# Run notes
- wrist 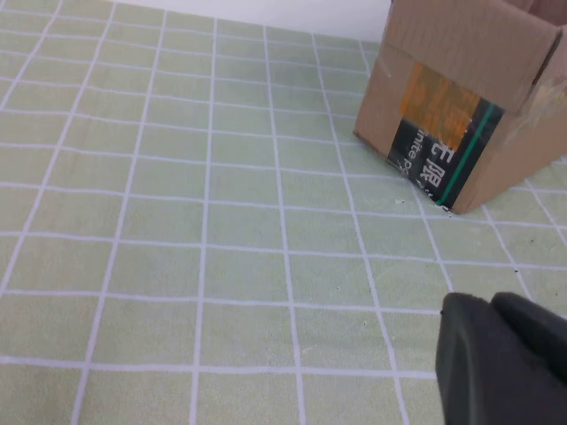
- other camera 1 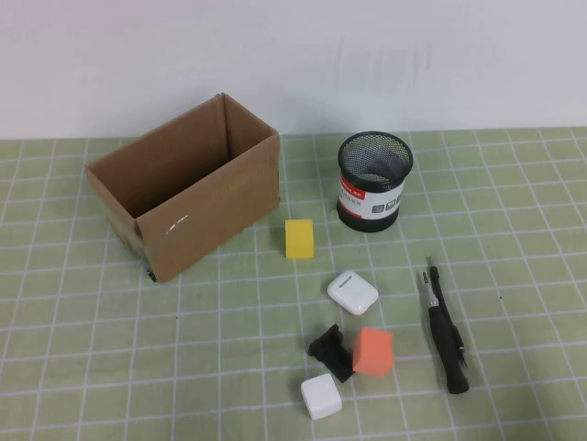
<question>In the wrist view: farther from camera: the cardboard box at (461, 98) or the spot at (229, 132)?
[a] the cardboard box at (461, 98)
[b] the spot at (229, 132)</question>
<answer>[b] the spot at (229, 132)</answer>
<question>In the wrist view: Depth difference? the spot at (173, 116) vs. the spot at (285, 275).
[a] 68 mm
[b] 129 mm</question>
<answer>[b] 129 mm</answer>
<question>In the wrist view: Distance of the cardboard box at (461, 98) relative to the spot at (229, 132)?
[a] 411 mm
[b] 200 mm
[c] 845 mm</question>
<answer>[b] 200 mm</answer>
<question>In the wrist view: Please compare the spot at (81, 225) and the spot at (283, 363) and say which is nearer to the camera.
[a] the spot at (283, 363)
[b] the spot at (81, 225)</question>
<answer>[a] the spot at (283, 363)</answer>
